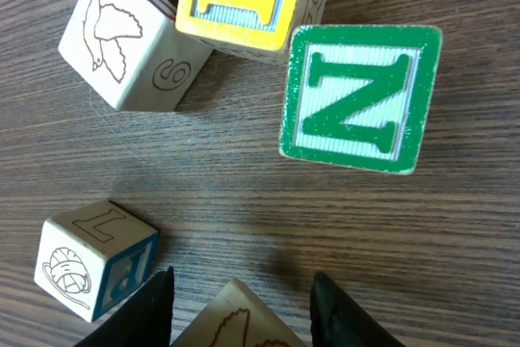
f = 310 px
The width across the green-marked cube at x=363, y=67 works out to 3 centimeters.
